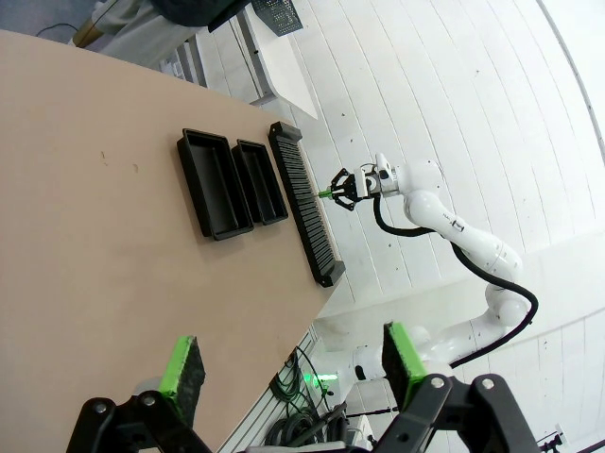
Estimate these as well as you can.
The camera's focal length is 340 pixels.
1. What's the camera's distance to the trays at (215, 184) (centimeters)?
About 60.8 centimeters.
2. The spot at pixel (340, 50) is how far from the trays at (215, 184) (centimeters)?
I'd say 176.4 centimeters.
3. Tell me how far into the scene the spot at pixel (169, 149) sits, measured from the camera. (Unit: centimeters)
Around 50.8 centimeters.
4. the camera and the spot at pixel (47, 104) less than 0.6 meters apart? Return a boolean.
true
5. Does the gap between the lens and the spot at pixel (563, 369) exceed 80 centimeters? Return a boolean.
true
